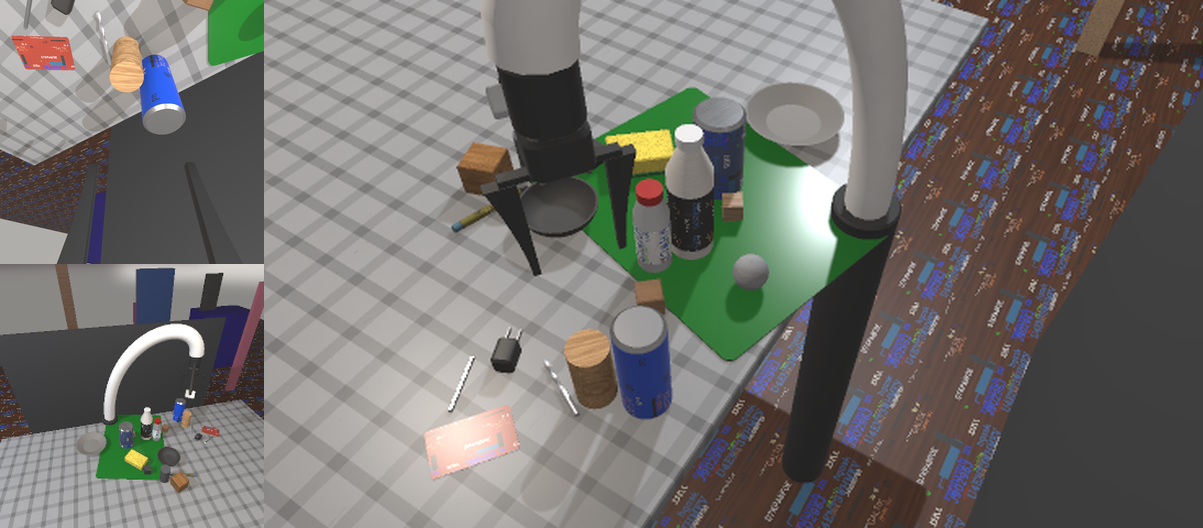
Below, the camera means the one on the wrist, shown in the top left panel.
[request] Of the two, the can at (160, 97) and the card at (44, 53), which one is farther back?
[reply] the card
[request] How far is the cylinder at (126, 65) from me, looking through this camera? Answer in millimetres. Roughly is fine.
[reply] about 206 mm
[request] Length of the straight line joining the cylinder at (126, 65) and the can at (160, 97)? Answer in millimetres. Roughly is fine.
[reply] about 57 mm
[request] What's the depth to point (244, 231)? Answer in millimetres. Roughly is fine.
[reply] about 444 mm
